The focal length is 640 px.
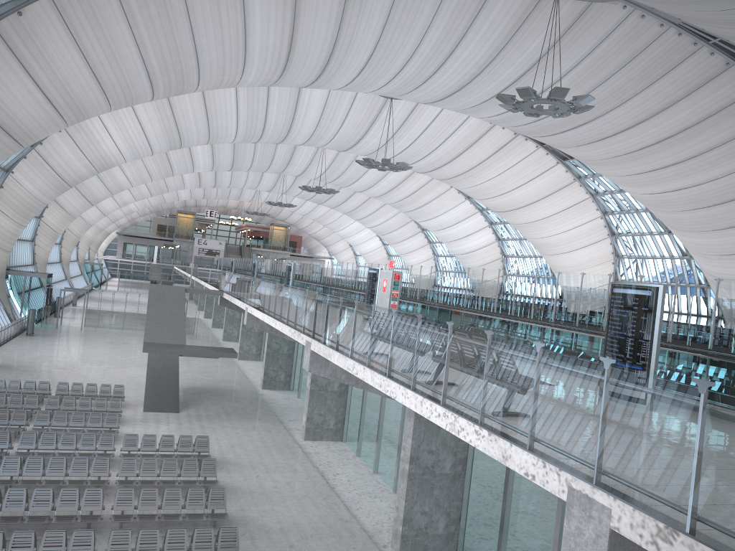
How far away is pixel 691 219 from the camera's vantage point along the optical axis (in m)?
40.6

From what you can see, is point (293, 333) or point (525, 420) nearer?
point (525, 420)

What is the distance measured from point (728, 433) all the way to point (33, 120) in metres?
29.0

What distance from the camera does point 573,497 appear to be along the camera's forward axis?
18.0ft

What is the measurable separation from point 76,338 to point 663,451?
46193 millimetres

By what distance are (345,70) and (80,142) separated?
67.2 feet

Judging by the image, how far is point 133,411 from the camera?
26.0 meters

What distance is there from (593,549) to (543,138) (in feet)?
122

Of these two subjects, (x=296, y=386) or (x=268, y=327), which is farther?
(x=296, y=386)

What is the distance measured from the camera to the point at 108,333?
4936cm

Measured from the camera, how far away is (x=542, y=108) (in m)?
26.6

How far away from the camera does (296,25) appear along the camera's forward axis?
27.2 metres

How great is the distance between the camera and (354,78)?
32.6 m

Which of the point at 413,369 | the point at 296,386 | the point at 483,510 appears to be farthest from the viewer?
the point at 296,386

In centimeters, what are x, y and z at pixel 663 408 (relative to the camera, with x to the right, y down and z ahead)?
(215, 97, 463)

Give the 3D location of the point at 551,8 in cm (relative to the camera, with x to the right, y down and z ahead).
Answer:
(804, -1168, 2781)

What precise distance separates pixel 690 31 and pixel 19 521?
31253 mm

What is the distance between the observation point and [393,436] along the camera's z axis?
20.5 meters

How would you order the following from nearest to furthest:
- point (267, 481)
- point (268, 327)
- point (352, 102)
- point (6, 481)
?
point (6, 481) → point (267, 481) → point (268, 327) → point (352, 102)

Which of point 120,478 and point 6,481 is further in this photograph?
point 120,478

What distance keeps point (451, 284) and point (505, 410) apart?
1550cm

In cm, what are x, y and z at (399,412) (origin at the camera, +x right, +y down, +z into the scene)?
(102, 436, 2029)

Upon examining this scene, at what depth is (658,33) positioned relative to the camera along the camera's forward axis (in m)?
29.1
